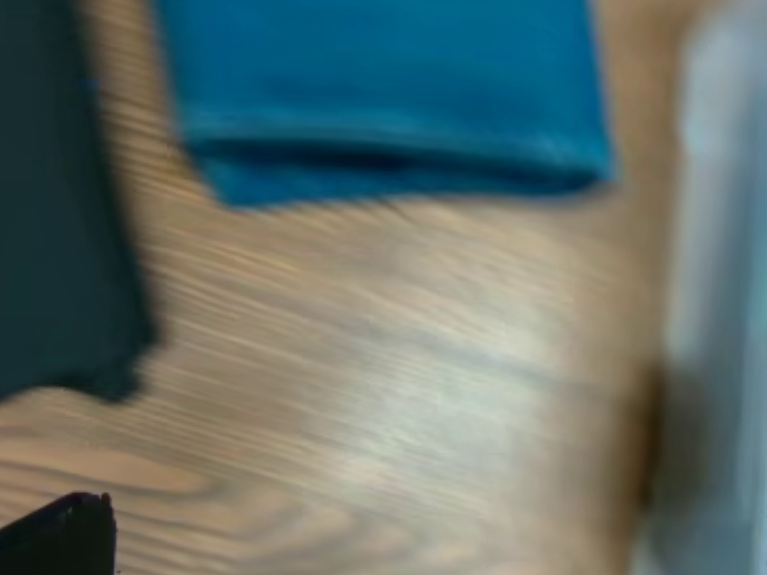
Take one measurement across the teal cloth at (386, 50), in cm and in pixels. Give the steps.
True size ≈ 20.5 cm
Edges: (167, 59), (595, 43)
Size in the image = √((595 − 167)² + (59 − 43)²) = 428 px
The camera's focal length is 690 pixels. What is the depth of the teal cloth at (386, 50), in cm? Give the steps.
Depth = focal length × true size / size in the image = 690 × 20.5 / 428 = 33.0 cm
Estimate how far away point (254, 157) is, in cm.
31.8
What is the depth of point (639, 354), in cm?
36.1
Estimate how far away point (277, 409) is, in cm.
32.3
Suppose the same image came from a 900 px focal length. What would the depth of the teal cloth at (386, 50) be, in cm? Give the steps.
Depth = focal length × true size / size in the image = 900 × 20.5 / 428 = 43.1 cm
